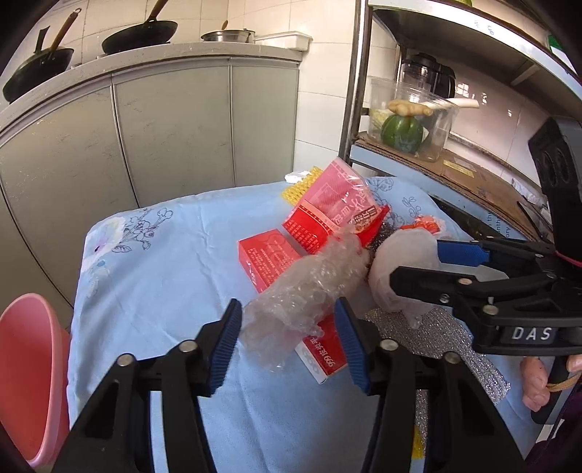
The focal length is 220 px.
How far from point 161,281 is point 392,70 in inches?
35.90

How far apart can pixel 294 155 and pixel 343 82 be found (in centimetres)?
46.1

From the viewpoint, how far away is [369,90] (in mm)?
391

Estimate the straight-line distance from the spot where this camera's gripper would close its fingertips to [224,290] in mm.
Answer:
82

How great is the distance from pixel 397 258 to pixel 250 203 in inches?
7.69

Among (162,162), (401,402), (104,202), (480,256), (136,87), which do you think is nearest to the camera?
(401,402)

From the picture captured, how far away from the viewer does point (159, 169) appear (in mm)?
580

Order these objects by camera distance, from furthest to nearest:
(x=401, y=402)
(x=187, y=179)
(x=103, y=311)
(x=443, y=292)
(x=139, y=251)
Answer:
1. (x=187, y=179)
2. (x=139, y=251)
3. (x=103, y=311)
4. (x=443, y=292)
5. (x=401, y=402)

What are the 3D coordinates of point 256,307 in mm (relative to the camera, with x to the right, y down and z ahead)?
(-18, 33, 119)

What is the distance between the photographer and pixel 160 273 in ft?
0.638

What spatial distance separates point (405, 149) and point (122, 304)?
53.5 centimetres

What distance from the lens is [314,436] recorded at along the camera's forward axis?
106mm

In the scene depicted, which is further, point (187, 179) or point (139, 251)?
point (187, 179)

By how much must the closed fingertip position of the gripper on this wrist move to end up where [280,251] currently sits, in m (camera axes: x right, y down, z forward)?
(-0.008, -0.031, 0.064)

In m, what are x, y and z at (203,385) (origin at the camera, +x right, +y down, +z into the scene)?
(-0.029, 0.046, 0.061)

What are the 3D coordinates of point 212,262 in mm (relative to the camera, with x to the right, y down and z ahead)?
(-76, 15, 211)

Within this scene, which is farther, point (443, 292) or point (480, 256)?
point (480, 256)

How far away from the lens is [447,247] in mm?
149

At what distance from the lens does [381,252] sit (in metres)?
0.151

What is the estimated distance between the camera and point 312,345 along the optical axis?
5.29 inches

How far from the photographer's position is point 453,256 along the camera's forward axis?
0.147 meters

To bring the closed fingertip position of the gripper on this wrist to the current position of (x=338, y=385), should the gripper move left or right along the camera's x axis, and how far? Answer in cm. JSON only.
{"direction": "right", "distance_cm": 3.4}

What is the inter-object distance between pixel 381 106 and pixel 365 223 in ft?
1.234

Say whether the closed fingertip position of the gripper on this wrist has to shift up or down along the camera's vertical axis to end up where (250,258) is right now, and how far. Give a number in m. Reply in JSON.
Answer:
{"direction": "up", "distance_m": 0.025}

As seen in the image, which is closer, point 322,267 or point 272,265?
point 322,267

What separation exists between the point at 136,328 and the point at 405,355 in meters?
0.193

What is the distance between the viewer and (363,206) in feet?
0.629
